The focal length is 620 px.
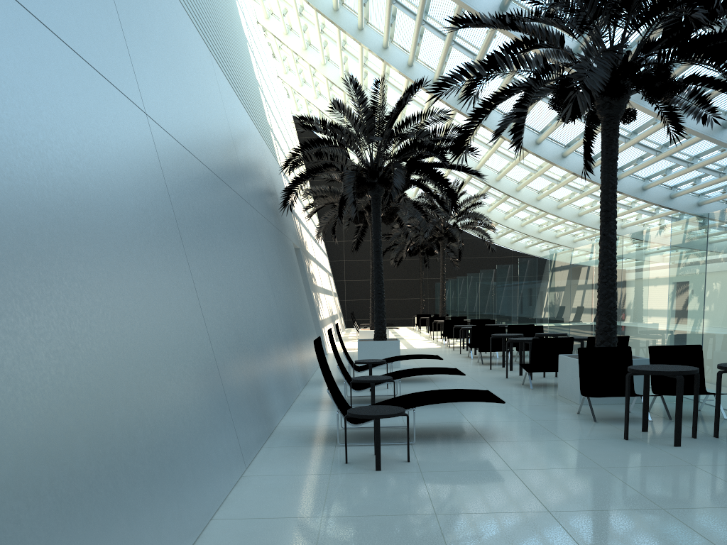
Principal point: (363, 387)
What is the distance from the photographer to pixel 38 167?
10.4 feet

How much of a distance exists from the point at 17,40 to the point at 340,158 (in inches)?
440

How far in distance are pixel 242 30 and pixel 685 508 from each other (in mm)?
17710

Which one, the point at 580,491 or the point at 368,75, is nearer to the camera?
the point at 580,491

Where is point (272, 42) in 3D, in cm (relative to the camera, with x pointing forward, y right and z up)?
(2831, -414, 1581)

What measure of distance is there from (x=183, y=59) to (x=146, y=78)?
7.66ft

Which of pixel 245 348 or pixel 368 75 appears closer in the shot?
pixel 245 348

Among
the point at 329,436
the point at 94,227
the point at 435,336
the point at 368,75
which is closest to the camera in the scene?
the point at 94,227

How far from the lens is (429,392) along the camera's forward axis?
7371mm

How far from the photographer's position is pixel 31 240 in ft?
9.53

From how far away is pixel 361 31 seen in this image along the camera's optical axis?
771 inches

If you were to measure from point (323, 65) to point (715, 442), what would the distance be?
2410 centimetres

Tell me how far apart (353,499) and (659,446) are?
344 cm

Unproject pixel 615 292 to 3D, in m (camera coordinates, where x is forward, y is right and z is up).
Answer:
(9.17, 3.73, 1.41)

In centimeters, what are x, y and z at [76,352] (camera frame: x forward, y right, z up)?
(307, -143, 18)

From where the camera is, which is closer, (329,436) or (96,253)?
(96,253)

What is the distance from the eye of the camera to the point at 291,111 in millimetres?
37293

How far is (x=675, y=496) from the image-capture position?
4745 millimetres

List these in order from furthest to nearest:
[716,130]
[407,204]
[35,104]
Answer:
[407,204]
[716,130]
[35,104]

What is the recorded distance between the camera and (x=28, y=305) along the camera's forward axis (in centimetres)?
274

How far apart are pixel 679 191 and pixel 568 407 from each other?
1459 centimetres

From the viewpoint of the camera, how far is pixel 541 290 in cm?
1665

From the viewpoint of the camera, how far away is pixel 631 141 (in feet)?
55.5
